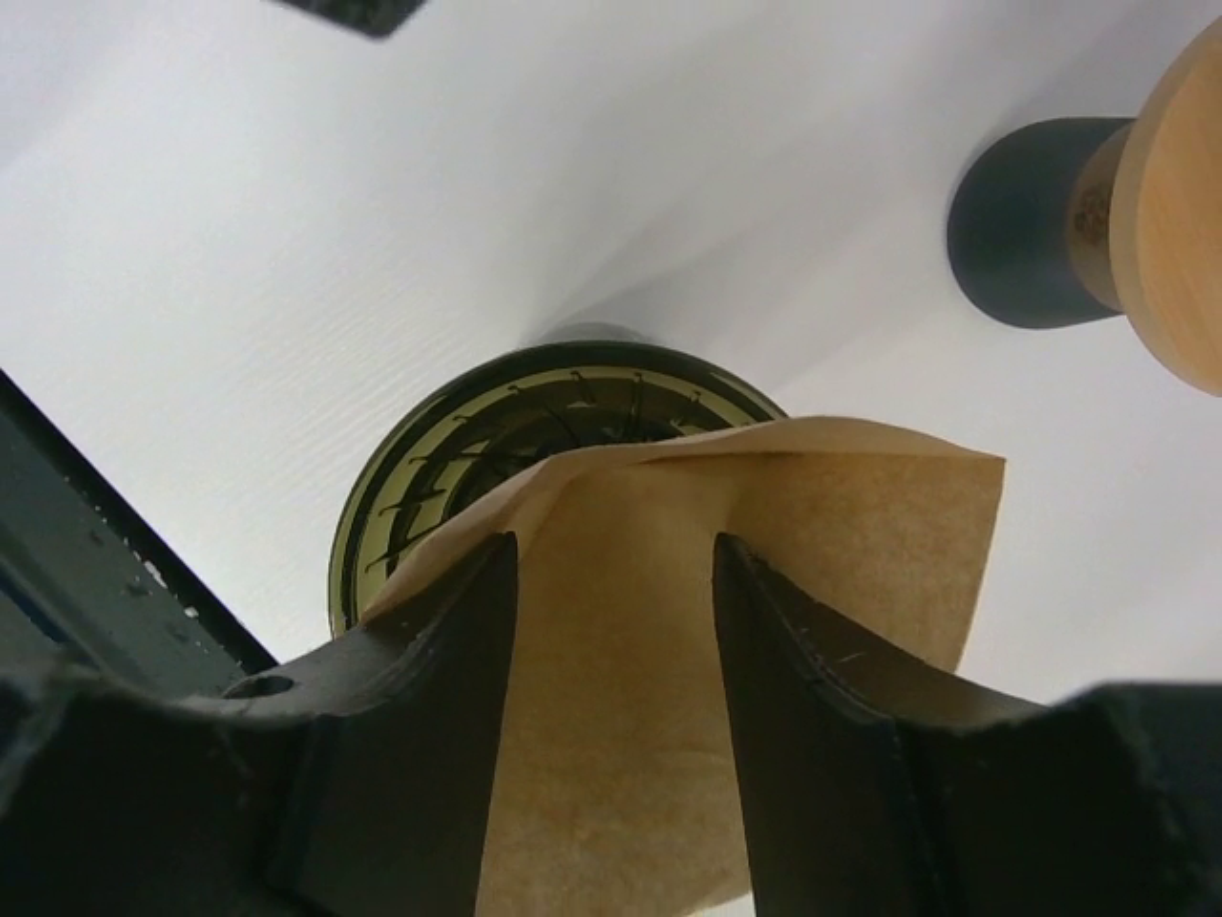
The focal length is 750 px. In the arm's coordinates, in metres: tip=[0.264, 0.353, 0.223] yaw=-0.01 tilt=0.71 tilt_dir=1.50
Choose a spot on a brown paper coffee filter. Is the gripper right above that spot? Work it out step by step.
Brown paper coffee filter: at (613, 820)
Spot straight below the gripper: (603, 540)
Gap right in the picture ≈ 0.002 m
Gap up in the picture ≈ -0.053 m
Picture right, in the arm's axes = (cos(yaw), sin(yaw)) = (cos(-0.01), sin(-0.01)) = (1.000, -0.010)
Picture up, in the arm's axes = (-sin(yaw), cos(yaw)) = (0.010, 1.000)
Move = gap right * picture right + gap up * picture up = 0.002 * (1.000, -0.010) + (-0.053) * (0.010, 1.000) = (0.001, -0.053) m
Target = tip + move = (0.264, 0.353) + (0.001, -0.053) = (0.265, 0.300) m
Distance to move = sqrt(0.001^2 + (-0.053)^2) = 0.053 m
Lined up (within 0.02 m)? 0.053 >= 0.02, so no
